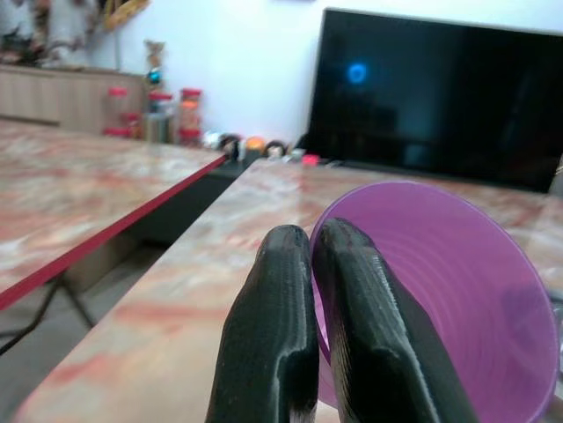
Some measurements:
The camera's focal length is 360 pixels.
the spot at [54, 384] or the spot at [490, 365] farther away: The spot at [54, 384].
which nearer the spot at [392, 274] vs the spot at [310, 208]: The spot at [392, 274].
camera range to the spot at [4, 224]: 458 millimetres.
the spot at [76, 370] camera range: 256 millimetres.
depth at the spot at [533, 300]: 109 millimetres.
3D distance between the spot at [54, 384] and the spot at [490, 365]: 265 millimetres.
